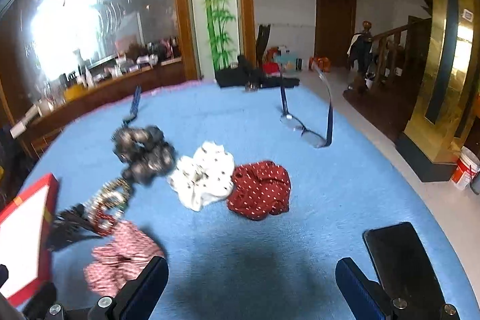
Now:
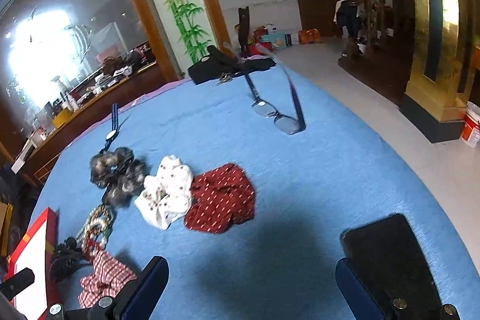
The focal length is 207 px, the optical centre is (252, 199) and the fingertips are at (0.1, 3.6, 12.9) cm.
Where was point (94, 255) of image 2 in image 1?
[105, 227]
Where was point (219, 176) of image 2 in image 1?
[260, 168]
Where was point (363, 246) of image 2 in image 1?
[380, 245]
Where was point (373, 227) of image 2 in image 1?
[388, 230]
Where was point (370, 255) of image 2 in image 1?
[385, 254]
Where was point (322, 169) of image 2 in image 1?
[346, 180]
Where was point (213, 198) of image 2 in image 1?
[257, 186]
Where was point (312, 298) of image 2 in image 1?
[332, 291]
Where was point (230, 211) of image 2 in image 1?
[275, 199]
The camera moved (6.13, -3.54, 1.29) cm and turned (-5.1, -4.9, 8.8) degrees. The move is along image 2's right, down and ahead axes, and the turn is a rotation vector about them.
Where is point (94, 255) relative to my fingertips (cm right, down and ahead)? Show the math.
Match in image 1: (105, 227)
Lens distortion: too large to triangulate
Depth ≈ 22.9 cm
Right of the camera ≈ -23.0 cm
Down from the camera ≈ 8.1 cm
From the fingertips = (right, down, depth) − fingertips = (-23.0, 8.1, 22.9) − (0.1, 3.6, 12.9) = (-23.1, 4.5, 10.0) cm
Between the fingers? no
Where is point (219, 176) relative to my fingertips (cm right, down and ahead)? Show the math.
Match in image 1: (260, 168)
Lens distortion: small
With the camera's turn undone = (260, 168) rotated by (5.1, 4.9, -8.8) degrees = (272, 146)
Shift in x = 272 − 219 = 53 px
Pixels from centre = 272 − 252 = 20 px
Depth = (focal length × move right − pixels from centre × move ahead) / shift = (207 × 6.13 − 20 × 1.29) / 53 = (1268.91 − 25.8) / 53 = 1243.11 / 53 = 23.5 cm
Right of the camera = (x − centre x) × depth / focal length = (219 − 252) × 23.5 / 207 = -3.7 cm
Down from the camera = (y − centre y) × depth / focal length = (176 − 199) × 23.5 / 207 = -2.6 cm
From the fingertips = (right, down, depth) − fingertips = (-3.7, -2.6, 23.5) − (0.1, 3.6, 12.9) = (-3.8, -6.2, 10.6) cm
Between the fingers? no
